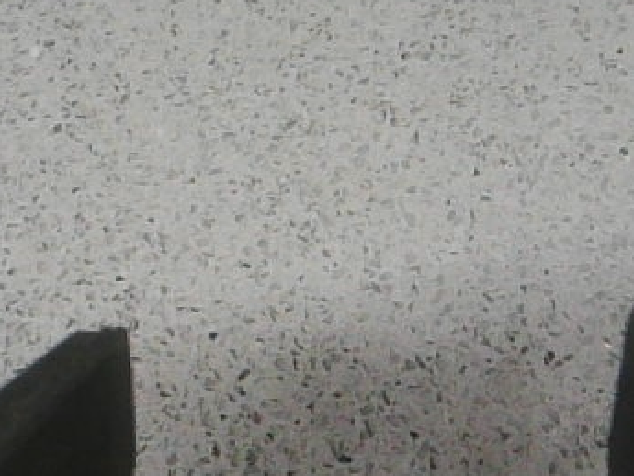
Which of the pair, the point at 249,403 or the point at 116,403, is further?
the point at 249,403

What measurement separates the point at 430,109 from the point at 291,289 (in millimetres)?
65

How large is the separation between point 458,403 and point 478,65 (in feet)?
0.320

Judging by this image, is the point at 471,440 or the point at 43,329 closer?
the point at 471,440

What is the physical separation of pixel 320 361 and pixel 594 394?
6.8cm

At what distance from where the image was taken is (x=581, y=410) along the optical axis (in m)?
0.221

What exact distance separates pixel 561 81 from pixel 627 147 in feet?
0.088

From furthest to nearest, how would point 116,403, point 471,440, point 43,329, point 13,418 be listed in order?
1. point 43,329
2. point 471,440
3. point 116,403
4. point 13,418

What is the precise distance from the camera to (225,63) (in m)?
0.267

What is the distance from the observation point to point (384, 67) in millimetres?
261

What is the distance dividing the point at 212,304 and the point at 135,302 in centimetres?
2.1

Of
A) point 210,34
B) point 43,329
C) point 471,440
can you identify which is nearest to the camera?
point 471,440

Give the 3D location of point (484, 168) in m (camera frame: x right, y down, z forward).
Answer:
(0.046, -0.019, 0.246)

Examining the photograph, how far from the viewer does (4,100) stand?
0.270 metres

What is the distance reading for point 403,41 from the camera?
263 mm

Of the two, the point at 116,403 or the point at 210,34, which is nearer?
the point at 116,403

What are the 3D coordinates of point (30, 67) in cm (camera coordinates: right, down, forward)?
(-8.6, -5.1, 27.3)

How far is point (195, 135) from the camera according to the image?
0.259m

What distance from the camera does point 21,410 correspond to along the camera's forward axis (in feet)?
0.304

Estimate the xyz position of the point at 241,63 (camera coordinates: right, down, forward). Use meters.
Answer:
(-0.022, -0.052, 0.266)

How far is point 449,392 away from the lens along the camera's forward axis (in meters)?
0.226

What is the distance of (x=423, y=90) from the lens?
0.257m

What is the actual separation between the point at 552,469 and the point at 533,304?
41 millimetres
